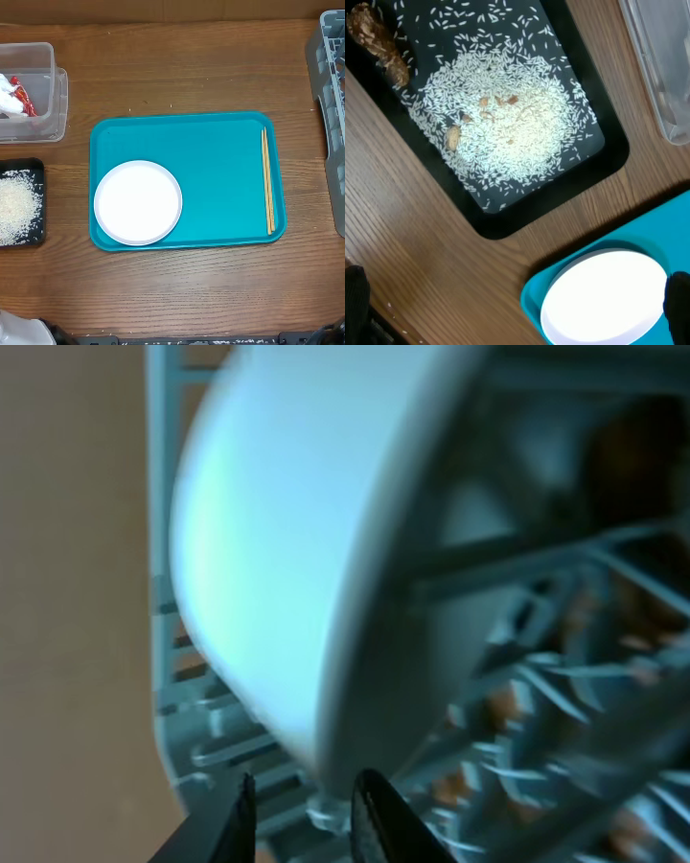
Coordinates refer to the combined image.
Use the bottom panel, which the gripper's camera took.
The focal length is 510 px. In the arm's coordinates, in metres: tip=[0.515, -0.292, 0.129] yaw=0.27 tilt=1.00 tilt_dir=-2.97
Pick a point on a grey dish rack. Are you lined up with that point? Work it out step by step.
Grey dish rack: at (558, 719)
Where the gripper would land if lowered vertically: (630, 650)
Gap right in the image ≈ -0.018 m
Gap up in the image ≈ -0.034 m
Image right, in the arm's axes = (cos(yaw), sin(yaw)) = (cos(0.27), sin(0.27)) = (0.964, 0.267)
Image up, in the arm's axes = (-sin(yaw), cos(yaw)) = (-0.267, 0.964)
Move = gap right × image right + gap up × image up = -0.018 × (0.964, 0.267) + (-0.034) × (-0.267, 0.964) = (-0.008, -0.038) m
New position = tip + move = (0.515, -0.292) + (-0.008, -0.038) = (0.507, -0.330) m
Length of the move = √((-0.008)² + (-0.038)²) = 0.039 m
Lined up (within 0.02 m)? 0.039 ≥ 0.02, so no
